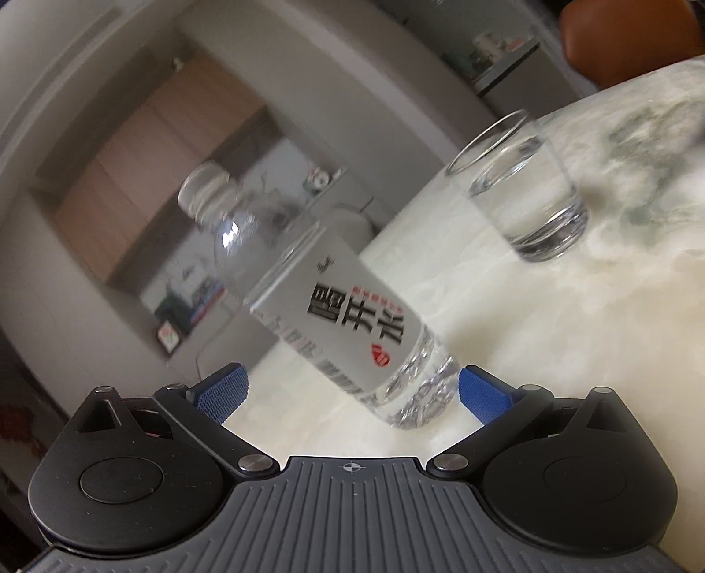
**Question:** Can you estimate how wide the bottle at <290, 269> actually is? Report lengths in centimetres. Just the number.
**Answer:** 5.4

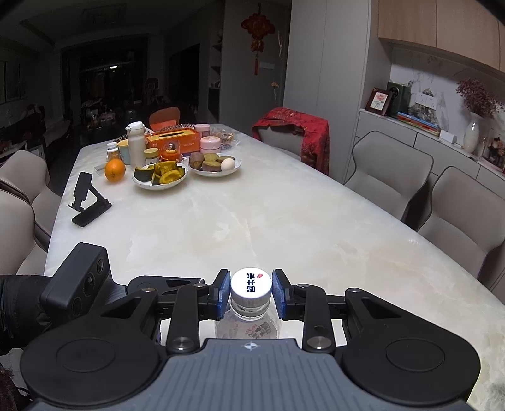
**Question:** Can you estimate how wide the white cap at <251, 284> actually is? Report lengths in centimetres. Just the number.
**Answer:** 2.2

